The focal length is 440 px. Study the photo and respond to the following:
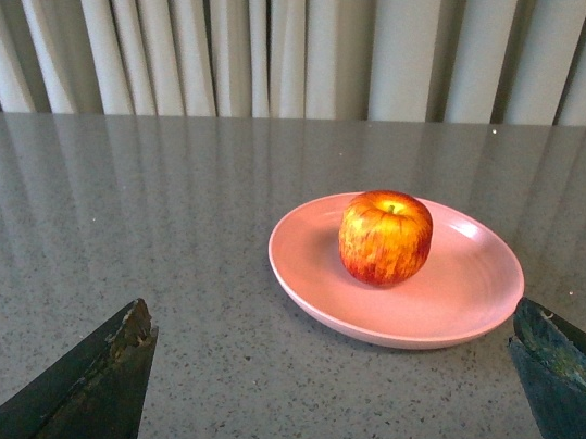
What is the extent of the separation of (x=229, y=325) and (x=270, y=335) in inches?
1.19

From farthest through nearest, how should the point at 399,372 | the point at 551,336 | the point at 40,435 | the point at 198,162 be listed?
the point at 198,162
the point at 399,372
the point at 551,336
the point at 40,435

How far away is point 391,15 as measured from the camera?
2.150 ft

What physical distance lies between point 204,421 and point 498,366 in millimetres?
188

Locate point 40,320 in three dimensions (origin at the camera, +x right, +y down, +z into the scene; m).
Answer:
(-0.182, 0.072, 0.308)

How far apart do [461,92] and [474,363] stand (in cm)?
54.7

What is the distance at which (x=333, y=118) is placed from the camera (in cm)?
73.9

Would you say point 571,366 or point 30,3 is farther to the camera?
point 30,3

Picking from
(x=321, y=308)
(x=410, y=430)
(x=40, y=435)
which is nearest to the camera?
(x=40, y=435)

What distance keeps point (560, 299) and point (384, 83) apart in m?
0.472

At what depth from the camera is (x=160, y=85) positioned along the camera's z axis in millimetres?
705

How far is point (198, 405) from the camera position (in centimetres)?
25.1

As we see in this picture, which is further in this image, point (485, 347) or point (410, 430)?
point (485, 347)

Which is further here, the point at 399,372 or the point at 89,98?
the point at 89,98

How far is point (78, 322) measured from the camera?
0.307 metres

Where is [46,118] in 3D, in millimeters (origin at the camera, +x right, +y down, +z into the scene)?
(-410, -167, 707)

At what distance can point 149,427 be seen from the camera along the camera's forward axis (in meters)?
0.238

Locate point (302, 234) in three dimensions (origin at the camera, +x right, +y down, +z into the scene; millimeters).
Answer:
(8, 13, 384)

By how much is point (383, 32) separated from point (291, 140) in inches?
9.08

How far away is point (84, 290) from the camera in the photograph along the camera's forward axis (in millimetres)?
338

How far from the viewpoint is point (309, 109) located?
733 mm

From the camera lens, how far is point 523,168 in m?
0.573

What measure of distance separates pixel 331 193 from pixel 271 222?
9.3 centimetres
